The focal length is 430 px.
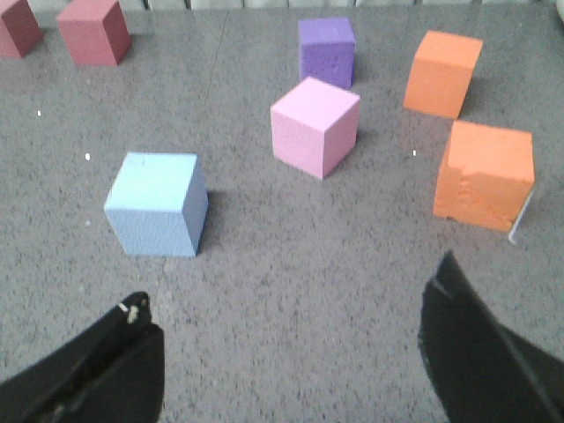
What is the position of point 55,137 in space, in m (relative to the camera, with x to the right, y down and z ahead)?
(-0.244, -0.069, 0.477)

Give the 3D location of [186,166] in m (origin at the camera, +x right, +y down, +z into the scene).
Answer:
(-0.075, -0.029, 0.352)

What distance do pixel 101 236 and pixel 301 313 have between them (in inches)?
7.45

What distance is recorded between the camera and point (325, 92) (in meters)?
0.41

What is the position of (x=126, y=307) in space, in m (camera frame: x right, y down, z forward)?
(-0.035, 0.025, 0.101)

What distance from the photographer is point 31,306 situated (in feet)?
1.11

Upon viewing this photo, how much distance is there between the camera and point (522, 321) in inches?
12.42

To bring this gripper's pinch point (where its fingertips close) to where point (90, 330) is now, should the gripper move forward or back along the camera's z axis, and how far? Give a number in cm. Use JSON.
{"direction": "back", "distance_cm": 2.5}

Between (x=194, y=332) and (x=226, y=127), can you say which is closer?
(x=194, y=332)

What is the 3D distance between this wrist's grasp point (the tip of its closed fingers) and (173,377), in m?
0.21

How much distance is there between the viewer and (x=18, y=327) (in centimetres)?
32.6

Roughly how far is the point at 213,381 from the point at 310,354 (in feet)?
0.22

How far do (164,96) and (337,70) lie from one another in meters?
0.21

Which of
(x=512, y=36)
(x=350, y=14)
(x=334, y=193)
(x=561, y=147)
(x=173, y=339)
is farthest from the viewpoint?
(x=350, y=14)

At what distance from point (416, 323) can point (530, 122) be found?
0.28 m

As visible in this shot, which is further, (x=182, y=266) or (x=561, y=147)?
(x=561, y=147)

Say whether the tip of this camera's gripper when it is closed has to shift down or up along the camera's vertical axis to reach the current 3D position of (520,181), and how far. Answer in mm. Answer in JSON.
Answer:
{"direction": "up", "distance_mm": 46}

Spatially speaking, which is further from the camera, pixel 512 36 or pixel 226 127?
pixel 512 36

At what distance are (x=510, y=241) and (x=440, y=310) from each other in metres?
0.30

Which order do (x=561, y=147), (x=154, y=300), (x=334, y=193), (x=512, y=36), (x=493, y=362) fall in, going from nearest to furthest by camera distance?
(x=493, y=362) → (x=154, y=300) → (x=334, y=193) → (x=561, y=147) → (x=512, y=36)

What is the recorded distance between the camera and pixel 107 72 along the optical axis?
561 millimetres

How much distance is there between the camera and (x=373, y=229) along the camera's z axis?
1.232 ft

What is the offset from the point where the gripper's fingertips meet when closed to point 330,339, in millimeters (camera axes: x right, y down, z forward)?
(34, 67, 195)

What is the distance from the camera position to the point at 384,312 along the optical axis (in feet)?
1.06

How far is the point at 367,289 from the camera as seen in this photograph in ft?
1.10

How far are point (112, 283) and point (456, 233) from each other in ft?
0.94

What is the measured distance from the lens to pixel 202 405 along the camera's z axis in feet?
0.93
